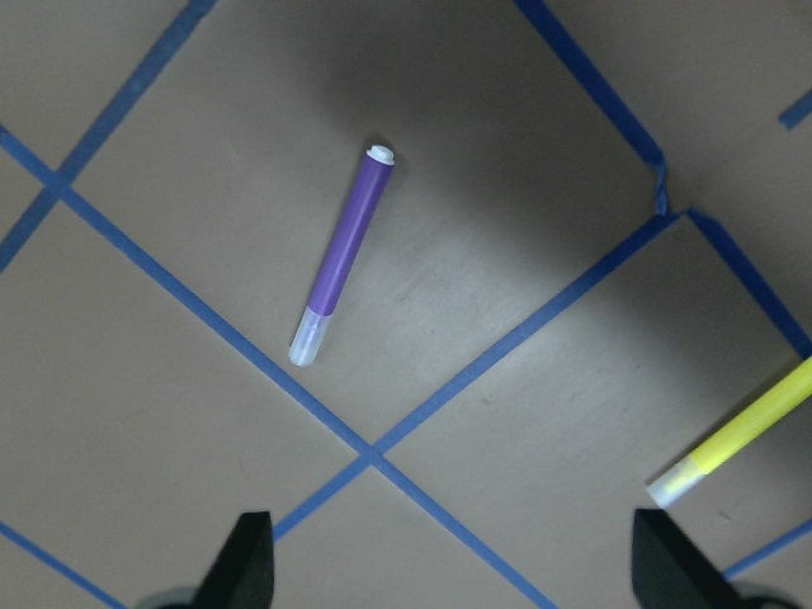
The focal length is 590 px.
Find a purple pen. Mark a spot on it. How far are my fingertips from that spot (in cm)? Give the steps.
Where the fingertips would meet: pixel (454, 517), depth ≈ 16.0 cm
Purple pen: pixel (378, 159), depth ≈ 29.7 cm
Ahead = object depth - fingertip depth = 29.7 - 16.0 = 13.7 cm
Right of the fingertips ≈ -2.8 cm
Down from the fingertips ≈ -13.2 cm
Distance = √(ahead² + right² + down²) = √(13.7² + (-2.8)² + (-13.2)²) = 19.2 cm
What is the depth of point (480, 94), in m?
0.294
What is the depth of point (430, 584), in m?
0.419
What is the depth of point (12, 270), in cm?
33.8
